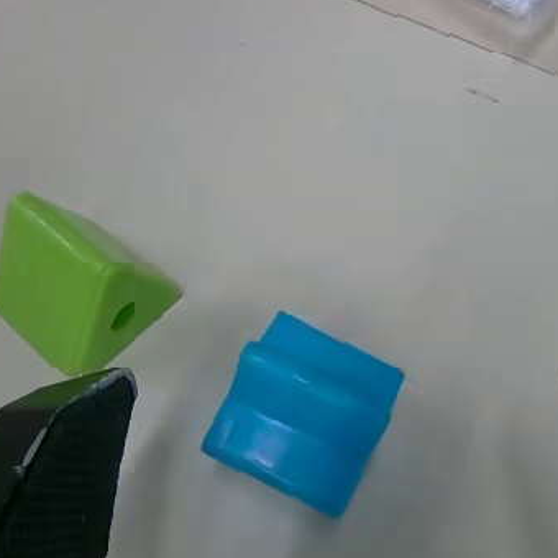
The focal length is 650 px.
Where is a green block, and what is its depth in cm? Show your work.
Location: (74, 292)
Endpoints: (1, 241), (133, 338)
Size in pixels = √((133 − 1)² + (338 − 241)²) = 164 px
Actual size ≈ 3.4 cm
Distance = focal length × actual size / size in pixels = 650 × 3.4 / 164 = 13.5 cm
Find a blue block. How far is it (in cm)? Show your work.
Location: (301, 422)
Endpoints: (267, 483), (338, 342)
Size in pixels = √((338 − 267)² + (483 − 342)²) = 158 px
Actual size ≈ 3.0 cm
Distance = focal length × actual size / size in pixels = 650 × 3.0 / 158 = 12.3 cm
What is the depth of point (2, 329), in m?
0.143
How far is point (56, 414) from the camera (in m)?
0.073
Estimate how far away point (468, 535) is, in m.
0.127
